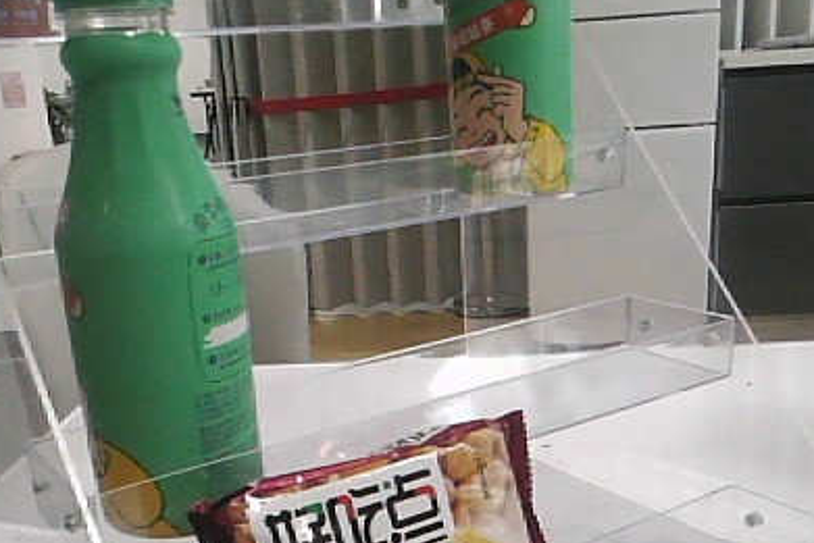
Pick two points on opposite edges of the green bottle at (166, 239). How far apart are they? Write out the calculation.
True size ≈ 6.4 cm
Edges: (58, 256), (237, 229)
Apparent size = √((237 − 58)² + (256 − 229)²) = 181 px
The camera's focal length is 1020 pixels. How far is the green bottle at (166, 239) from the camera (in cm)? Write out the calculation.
Depth = focal length × true size ÷ apparent size = 1020 × 6.4 ÷ 181 = 36.1 cm
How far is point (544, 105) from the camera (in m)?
0.527
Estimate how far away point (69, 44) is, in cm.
34.4
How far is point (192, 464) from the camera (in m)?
0.378
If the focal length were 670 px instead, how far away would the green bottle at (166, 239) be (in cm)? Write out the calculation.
Depth = focal length × true size ÷ apparent size = 670 × 6.4 ÷ 181 = 23.7 cm
